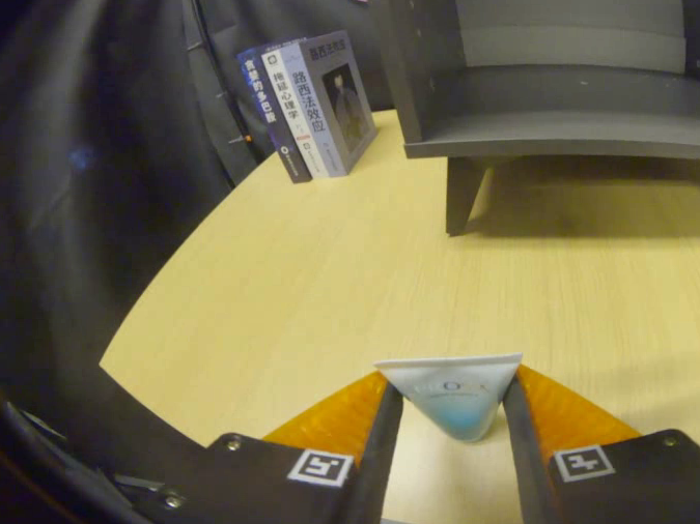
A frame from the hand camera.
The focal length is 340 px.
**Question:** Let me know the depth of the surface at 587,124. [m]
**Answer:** 0.190 m

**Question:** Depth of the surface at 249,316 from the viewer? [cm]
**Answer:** 36.3 cm

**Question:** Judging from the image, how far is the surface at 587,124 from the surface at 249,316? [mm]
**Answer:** 384 mm

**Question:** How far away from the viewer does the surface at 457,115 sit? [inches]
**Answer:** 10.2 in

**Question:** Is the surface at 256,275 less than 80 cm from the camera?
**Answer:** yes

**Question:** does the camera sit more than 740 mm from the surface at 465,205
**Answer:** no

